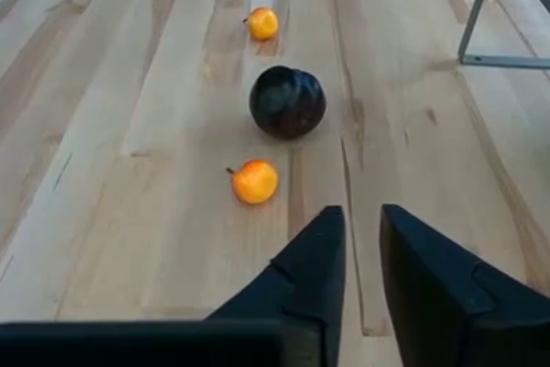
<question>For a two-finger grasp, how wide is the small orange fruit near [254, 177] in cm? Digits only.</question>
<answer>3.1</answer>
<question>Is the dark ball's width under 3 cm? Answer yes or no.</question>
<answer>no</answer>
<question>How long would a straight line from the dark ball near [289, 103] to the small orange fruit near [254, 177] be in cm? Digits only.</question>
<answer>6.4</answer>
